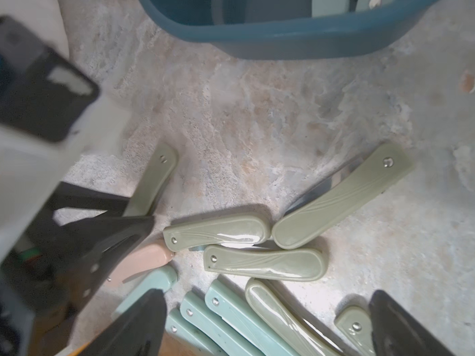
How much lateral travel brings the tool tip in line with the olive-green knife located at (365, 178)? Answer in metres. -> Close to 0.063m right.
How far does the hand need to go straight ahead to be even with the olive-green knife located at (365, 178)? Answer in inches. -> 2.5in.
